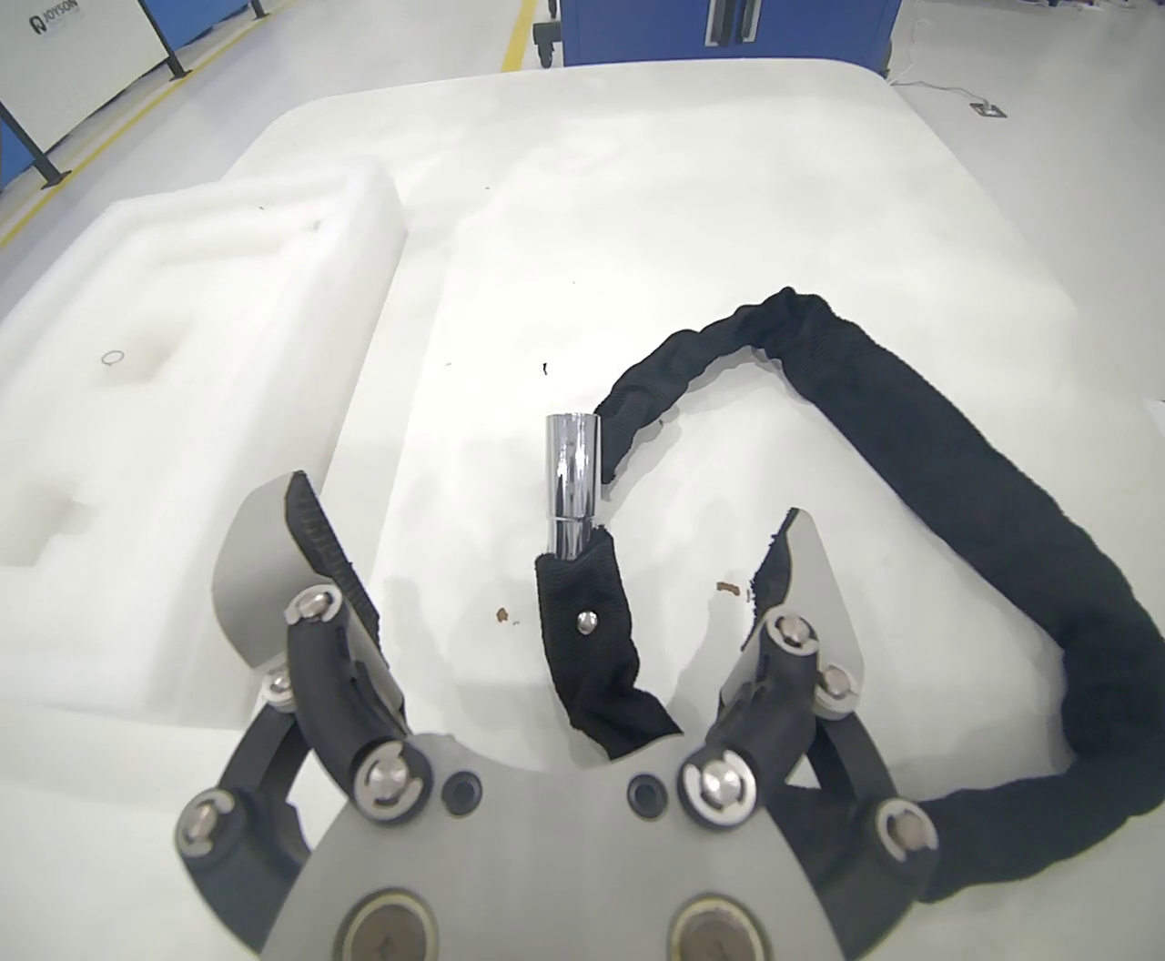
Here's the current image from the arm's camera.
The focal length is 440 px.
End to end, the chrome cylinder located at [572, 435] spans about 5 centimetres.
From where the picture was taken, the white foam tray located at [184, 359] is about 20 centimetres away.
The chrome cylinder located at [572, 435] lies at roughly 14 centimetres from the camera.
